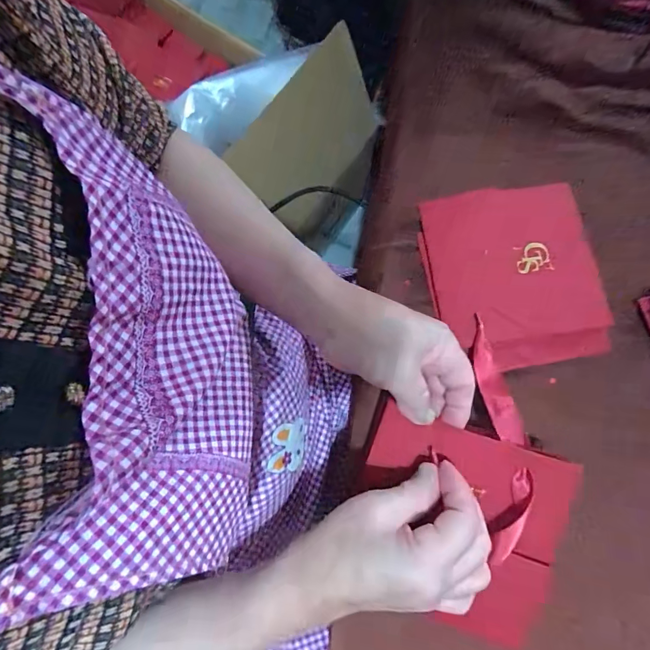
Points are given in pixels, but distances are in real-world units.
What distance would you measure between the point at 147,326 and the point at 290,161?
740 mm

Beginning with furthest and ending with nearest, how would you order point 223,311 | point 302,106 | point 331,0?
1. point 331,0
2. point 302,106
3. point 223,311

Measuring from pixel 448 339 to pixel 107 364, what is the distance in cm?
19.9

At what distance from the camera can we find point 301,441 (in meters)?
0.35

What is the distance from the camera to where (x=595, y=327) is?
1.140 feet

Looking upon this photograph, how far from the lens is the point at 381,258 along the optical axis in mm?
395

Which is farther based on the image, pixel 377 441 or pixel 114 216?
pixel 377 441

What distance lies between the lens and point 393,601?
227 mm

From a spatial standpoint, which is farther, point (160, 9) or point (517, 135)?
point (160, 9)

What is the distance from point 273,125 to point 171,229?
0.68 meters

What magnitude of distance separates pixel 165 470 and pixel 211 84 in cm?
50.4

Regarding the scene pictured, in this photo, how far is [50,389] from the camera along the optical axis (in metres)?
0.16

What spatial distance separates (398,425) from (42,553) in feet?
0.71

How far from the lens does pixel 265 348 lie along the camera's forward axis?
1.141ft

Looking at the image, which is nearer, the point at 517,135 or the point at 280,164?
the point at 517,135

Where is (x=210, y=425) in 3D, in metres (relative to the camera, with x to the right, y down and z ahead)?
(-0.067, 0.059, 0.242)

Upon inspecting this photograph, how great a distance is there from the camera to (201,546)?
216 millimetres

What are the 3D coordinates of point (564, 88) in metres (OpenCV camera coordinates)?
(0.241, -0.238, 0.416)

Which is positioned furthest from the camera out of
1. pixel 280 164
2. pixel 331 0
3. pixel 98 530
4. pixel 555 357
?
pixel 331 0

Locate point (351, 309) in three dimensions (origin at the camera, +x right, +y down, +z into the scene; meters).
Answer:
(0.017, -0.010, 0.265)

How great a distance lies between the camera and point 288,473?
343mm

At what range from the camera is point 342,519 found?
24.8 centimetres

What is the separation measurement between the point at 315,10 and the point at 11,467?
126.6cm
